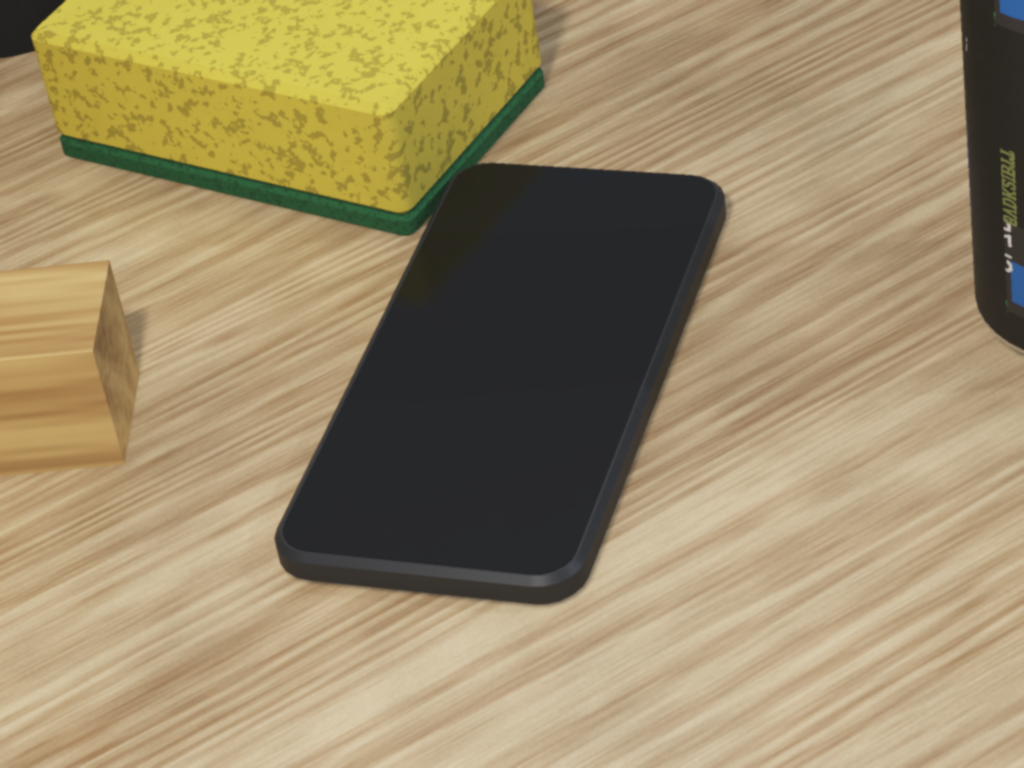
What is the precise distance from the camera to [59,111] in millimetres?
778

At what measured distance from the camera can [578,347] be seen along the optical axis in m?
0.689

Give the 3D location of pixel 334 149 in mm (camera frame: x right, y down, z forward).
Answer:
(-42, -56, 735)

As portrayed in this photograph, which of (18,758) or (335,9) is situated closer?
(18,758)

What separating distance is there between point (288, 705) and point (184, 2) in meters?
0.216

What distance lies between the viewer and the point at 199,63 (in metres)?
0.744

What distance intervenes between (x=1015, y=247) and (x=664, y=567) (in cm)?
10.1

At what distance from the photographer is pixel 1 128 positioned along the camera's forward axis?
0.804 metres

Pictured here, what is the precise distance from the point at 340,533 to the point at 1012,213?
0.156 meters

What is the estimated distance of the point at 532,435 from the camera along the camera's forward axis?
66.7 centimetres

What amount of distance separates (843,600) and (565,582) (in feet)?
0.186

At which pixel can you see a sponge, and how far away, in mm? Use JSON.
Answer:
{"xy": [293, 95], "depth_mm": 731}

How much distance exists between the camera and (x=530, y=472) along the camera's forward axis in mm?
658

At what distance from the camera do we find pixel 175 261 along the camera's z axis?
74.8 cm

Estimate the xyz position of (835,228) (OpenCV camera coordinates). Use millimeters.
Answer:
(76, -36, 723)

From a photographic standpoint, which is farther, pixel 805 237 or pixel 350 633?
pixel 805 237

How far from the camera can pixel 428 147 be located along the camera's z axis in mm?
738

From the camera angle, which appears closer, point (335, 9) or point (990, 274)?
point (990, 274)
